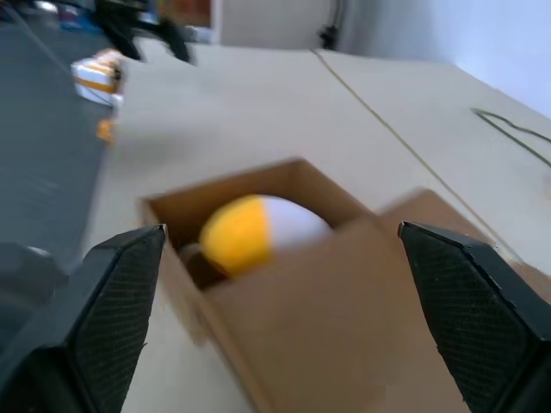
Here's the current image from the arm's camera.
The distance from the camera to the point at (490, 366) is 0.065 m.
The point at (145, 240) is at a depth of 0.088 m.
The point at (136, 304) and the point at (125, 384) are 0.017 m apart.
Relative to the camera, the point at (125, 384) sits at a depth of 0.074 m.
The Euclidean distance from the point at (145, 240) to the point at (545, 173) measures 0.608 m.
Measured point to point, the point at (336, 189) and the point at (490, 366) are 0.203 m apart.
